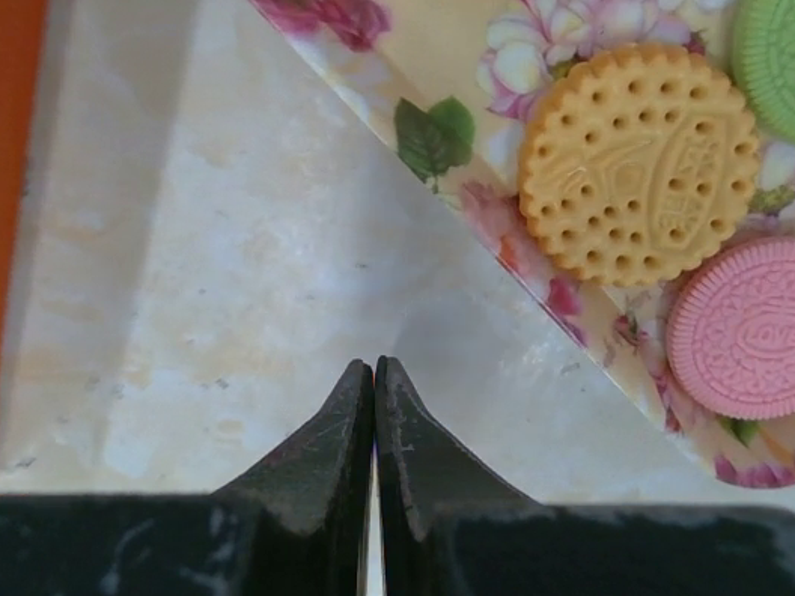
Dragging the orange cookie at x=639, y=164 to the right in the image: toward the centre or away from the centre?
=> away from the centre
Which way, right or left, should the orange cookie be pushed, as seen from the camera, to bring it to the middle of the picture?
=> left
